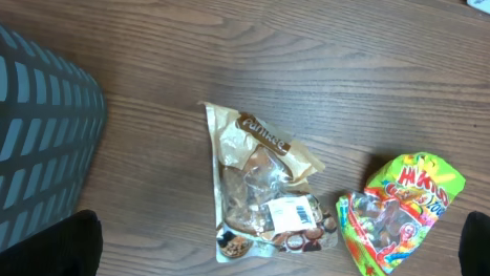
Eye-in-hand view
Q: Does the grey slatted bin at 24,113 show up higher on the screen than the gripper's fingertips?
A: Yes.
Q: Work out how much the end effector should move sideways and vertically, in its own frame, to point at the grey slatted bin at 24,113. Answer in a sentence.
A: Move 16.1 centimetres left and 2.5 centimetres down.
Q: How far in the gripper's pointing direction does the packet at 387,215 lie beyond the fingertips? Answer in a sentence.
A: That'd be 23.5 centimetres.
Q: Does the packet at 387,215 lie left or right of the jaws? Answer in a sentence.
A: It's right for the packet at 387,215.
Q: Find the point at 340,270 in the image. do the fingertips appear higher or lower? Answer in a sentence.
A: In the image, the fingertips appear higher than the point at 340,270.
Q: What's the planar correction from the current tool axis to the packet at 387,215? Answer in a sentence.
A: You'd move 13.1 centimetres right and 21.6 centimetres down.
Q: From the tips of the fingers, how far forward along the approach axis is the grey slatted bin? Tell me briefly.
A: Approx. 12.1 centimetres.
